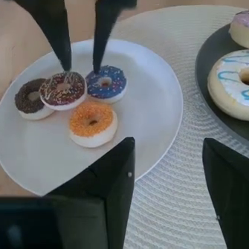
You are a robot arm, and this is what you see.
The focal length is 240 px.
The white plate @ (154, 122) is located 5 inches from the end effector's fingertips.
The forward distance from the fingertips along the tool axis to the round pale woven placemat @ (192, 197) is 3 inches.
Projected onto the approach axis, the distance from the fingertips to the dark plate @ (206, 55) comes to 7 inches.
